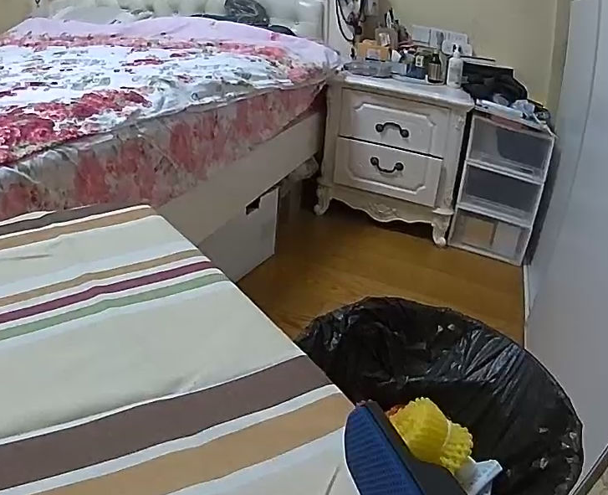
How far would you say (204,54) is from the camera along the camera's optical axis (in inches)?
59.00

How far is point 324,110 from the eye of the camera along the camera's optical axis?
191.6cm

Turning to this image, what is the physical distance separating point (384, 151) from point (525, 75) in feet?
2.559

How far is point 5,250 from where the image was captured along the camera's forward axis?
1.276 ft

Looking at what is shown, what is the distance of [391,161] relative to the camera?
1873 mm

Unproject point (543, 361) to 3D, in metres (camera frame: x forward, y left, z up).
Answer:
(1.144, -0.602, -0.257)

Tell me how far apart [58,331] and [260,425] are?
152 mm

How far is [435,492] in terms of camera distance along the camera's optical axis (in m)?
0.084

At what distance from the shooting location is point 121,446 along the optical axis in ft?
0.780

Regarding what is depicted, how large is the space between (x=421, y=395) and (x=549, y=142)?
152.7 centimetres

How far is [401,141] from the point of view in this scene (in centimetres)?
183.3

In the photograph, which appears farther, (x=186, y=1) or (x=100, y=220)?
(x=186, y=1)

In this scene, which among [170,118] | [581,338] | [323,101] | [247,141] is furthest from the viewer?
[323,101]

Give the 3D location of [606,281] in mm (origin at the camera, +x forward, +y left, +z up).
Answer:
(834, -573, -50)

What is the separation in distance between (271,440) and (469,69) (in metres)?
1.914

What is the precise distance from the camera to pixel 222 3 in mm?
2170

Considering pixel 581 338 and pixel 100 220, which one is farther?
pixel 581 338
